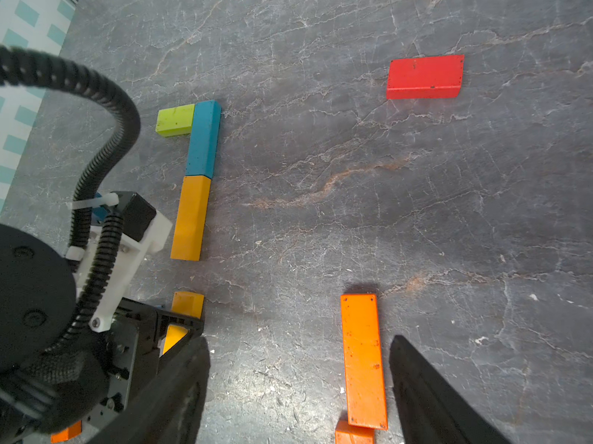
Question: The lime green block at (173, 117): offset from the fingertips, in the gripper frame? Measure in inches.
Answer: In the end effector's own frame, reaching the lime green block at (173, 117) takes a move of 6.5 in to the left, 2.0 in up and 10.8 in forward.

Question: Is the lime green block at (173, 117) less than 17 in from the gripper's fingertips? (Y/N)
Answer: Y

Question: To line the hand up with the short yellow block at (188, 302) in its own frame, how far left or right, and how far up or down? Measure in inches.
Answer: To center the short yellow block at (188, 302) on the tool axis, the gripper moves 4.7 in to the left and 4.2 in down.

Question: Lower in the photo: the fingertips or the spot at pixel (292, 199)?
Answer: In the photo, the fingertips appear lower than the spot at pixel (292, 199).

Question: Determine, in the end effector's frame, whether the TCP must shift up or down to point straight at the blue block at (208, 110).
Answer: In the gripper frame, pointing straight at the blue block at (208, 110) requires the gripper to move up.

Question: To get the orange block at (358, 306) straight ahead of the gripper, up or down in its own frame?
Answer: In the gripper frame, pointing straight at the orange block at (358, 306) requires the gripper to move down.

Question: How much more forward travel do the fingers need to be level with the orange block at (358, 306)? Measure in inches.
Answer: About 3.5 in along the axis.

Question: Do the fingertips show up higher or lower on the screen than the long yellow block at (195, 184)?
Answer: In the picture, the fingertips appear lower than the long yellow block at (195, 184).

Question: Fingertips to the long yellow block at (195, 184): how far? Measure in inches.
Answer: 9.6 in.

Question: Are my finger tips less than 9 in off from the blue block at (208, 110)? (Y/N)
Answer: N

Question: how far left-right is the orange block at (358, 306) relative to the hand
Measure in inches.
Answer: For the orange block at (358, 306): 1.9 in to the right.

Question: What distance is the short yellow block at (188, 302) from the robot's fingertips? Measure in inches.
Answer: roughly 8.2 in

